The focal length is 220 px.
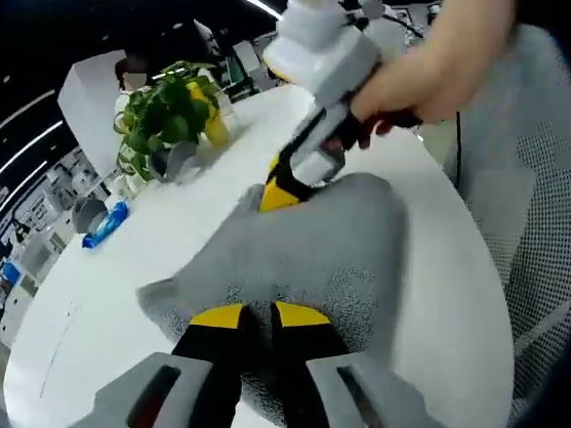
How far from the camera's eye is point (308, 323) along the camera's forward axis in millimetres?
91

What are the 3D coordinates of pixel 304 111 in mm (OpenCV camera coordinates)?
(60, -296, 576)

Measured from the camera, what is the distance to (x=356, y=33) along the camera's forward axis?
0.098 m

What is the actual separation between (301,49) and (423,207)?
0.577ft

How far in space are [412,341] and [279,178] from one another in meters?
0.169

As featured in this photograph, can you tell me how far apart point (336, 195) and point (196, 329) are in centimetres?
15.2

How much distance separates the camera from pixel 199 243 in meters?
0.263

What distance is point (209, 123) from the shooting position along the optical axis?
0.535 meters

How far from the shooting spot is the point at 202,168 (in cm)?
49.5

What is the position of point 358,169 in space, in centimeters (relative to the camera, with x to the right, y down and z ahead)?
(9.6, -5.7, 26.8)

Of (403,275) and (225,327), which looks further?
(403,275)

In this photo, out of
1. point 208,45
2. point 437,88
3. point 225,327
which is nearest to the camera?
point 225,327

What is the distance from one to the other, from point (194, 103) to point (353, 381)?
603 millimetres

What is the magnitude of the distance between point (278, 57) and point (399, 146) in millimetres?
227

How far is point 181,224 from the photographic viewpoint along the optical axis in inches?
12.48

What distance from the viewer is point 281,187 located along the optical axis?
19.4cm

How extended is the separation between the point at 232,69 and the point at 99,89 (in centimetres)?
238.1

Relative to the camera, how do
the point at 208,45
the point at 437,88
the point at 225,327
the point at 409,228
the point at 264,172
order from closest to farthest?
the point at 225,327 < the point at 437,88 < the point at 409,228 < the point at 264,172 < the point at 208,45

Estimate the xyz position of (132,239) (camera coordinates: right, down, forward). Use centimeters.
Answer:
(-29.8, 5.3, 34.7)

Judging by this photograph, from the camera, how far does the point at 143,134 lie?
449mm

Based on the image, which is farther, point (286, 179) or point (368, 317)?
point (286, 179)

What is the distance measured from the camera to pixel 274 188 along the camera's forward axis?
0.197 metres
